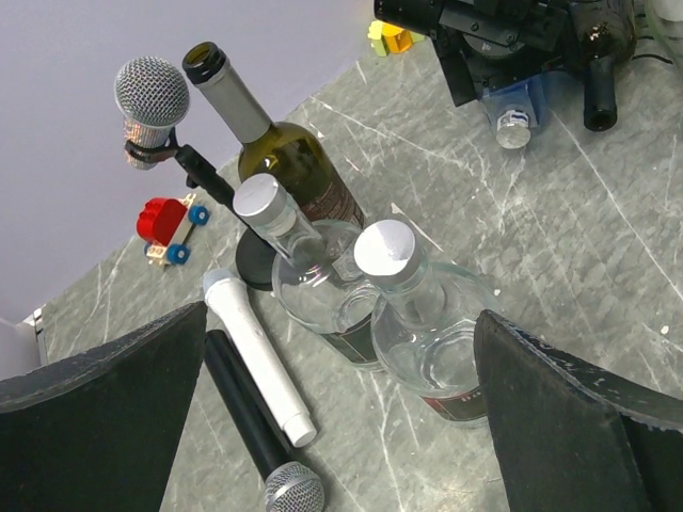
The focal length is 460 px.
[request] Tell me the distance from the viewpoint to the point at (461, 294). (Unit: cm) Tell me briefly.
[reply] Looks like 29.1 cm.
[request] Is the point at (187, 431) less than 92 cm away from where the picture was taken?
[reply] Yes.
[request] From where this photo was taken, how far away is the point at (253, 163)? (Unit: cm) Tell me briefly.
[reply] 36.5 cm, roughly.
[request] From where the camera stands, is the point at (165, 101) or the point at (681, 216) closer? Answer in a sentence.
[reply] The point at (165, 101) is nearer.
